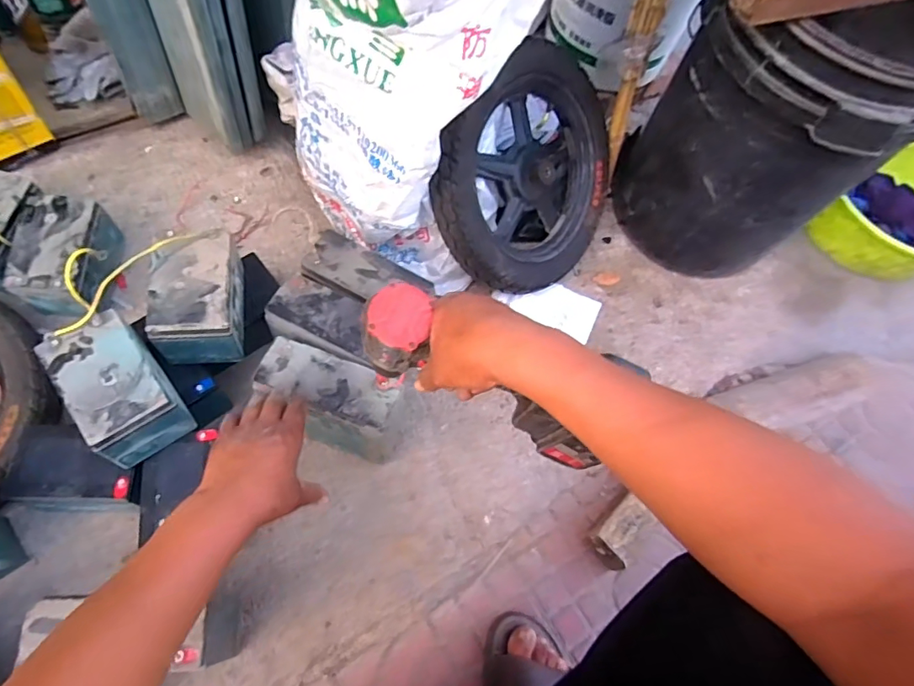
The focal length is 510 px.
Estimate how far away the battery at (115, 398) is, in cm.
62.3
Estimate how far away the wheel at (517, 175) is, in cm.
82.2
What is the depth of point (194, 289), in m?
0.631
